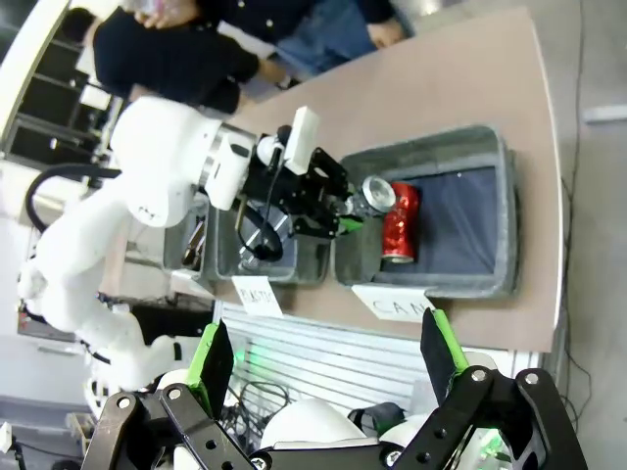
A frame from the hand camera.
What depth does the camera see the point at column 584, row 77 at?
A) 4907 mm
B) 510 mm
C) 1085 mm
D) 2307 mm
C
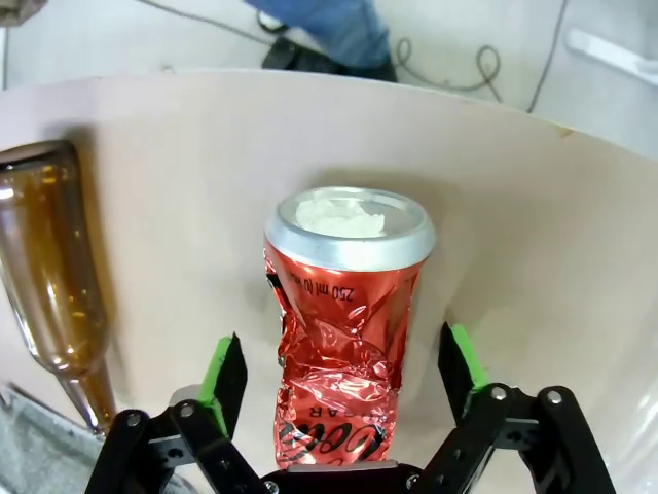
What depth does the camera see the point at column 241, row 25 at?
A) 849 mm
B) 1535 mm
A
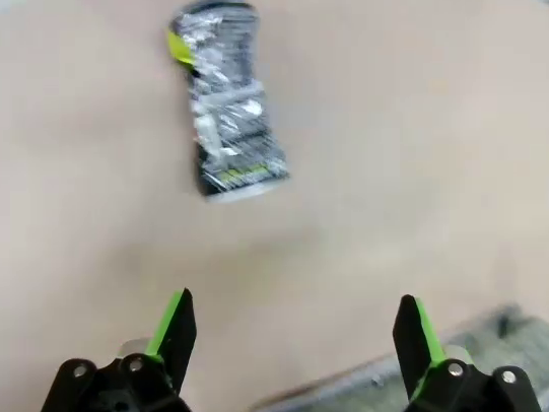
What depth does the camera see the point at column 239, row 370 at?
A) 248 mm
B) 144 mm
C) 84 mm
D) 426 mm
A
